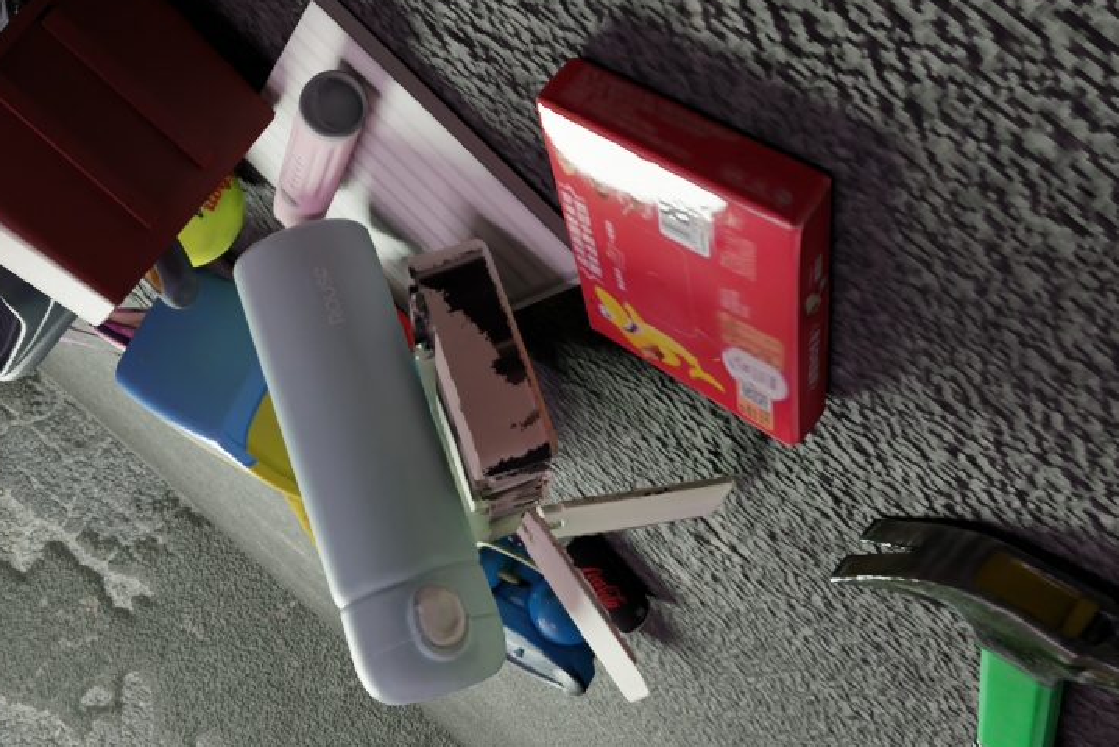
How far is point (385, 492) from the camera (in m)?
0.59
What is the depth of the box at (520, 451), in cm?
58.1
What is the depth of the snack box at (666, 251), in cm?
45.0
